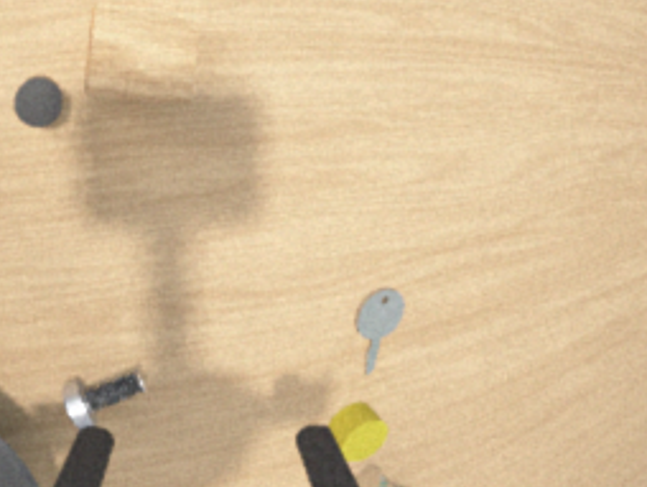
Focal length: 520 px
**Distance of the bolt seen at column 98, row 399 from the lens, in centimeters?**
Around 17.6 centimeters

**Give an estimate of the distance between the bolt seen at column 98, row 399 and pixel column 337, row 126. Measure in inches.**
Around 5.4 inches

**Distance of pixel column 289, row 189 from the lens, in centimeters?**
Around 19.8 centimeters

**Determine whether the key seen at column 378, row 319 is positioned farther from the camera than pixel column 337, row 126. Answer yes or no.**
Yes

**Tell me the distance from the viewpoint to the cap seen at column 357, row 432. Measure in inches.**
Around 9.7 inches

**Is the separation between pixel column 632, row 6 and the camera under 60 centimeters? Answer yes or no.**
Yes

